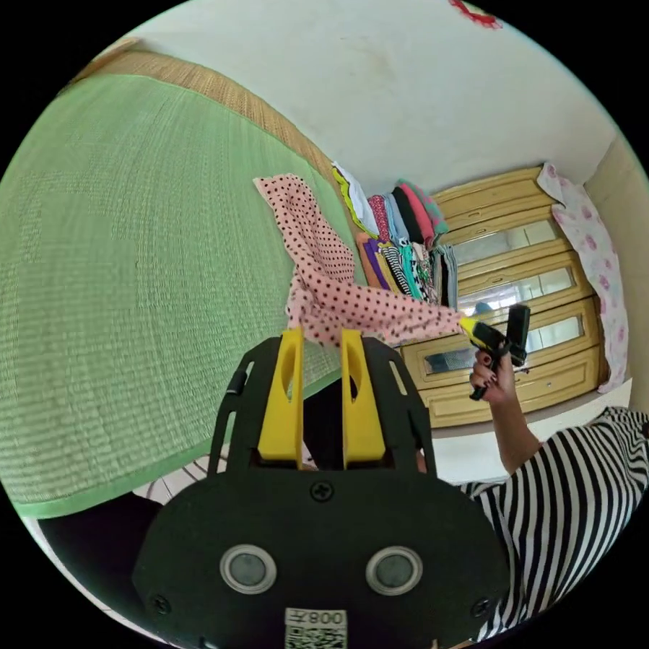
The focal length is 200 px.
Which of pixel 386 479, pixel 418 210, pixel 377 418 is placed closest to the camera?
pixel 386 479

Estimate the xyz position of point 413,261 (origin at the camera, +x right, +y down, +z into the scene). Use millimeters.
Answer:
(318, -228, 675)

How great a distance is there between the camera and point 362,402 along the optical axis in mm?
77

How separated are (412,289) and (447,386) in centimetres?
91.2

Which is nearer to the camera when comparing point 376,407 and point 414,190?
point 376,407

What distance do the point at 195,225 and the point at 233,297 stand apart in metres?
0.110

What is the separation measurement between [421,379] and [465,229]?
106.1cm

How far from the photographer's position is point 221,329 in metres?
0.209

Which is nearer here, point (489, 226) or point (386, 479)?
point (386, 479)

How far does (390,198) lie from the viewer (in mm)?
988

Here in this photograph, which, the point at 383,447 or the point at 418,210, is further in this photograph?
the point at 418,210

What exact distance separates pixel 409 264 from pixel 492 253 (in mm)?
901

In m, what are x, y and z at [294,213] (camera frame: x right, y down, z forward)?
(-0.064, -0.237, 0.396)

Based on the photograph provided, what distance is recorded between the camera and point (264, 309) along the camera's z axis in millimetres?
267

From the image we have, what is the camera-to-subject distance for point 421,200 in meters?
0.942

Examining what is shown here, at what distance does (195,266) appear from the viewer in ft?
0.671

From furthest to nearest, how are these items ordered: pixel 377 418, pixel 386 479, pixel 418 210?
pixel 418 210 > pixel 377 418 > pixel 386 479

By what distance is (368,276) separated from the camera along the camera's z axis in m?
0.702

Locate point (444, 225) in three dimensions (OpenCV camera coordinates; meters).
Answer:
(0.643, -0.542, 0.918)

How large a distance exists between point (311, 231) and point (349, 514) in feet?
1.542

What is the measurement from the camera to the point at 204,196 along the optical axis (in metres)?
0.225

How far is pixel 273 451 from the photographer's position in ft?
0.193

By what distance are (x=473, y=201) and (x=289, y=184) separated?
4.518 ft
